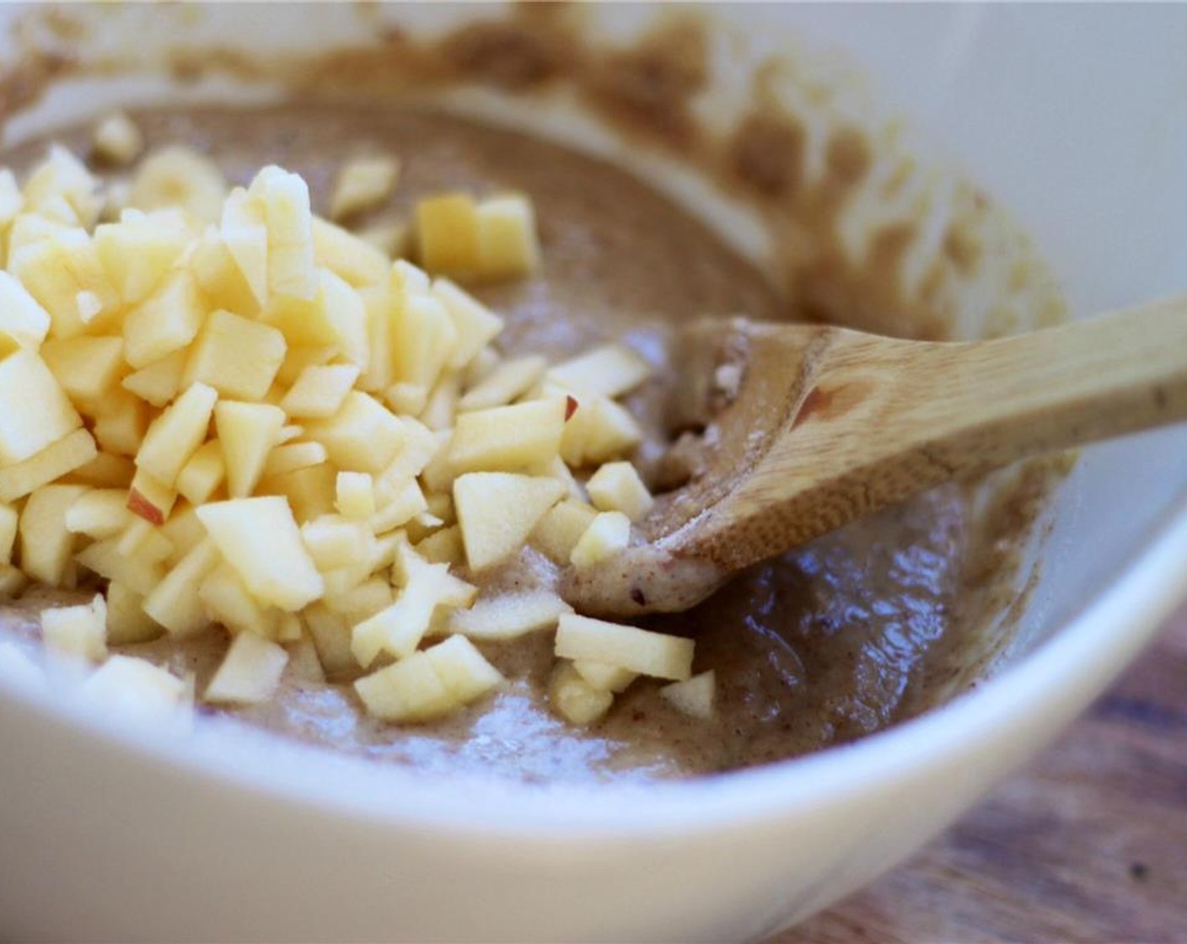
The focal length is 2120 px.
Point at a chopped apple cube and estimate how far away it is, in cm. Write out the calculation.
Location: (625, 647)
Endpoints: (557, 632), (691, 662)
Size in pixels = √((691 − 557)² + (662 − 632)²) = 137 px
Real size ≈ 1.6 cm
Distance = focal length × real size ÷ size in pixels = 2120 × 1.6 ÷ 137 = 24.8 cm
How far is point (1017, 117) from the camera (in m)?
0.298
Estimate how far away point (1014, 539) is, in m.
0.272
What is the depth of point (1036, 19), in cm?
29.3
